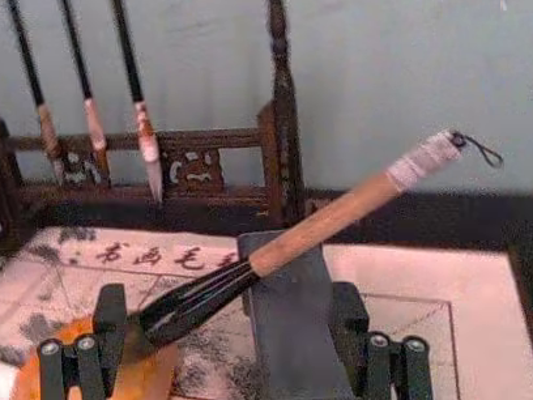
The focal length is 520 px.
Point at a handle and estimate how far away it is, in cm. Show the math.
Pixel: (426, 158)
Edges: (252, 268), (457, 139)
Apparent size = √((457 - 252)² + (268 - 139)²) = 242 px
Physical size ≈ 11.4 cm
Depth = focal length · physical size / apparent size = 520 · 11.4 / 242 = 24.5 cm
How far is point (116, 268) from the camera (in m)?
0.41
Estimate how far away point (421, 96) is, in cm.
41.8
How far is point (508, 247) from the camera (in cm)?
35.8
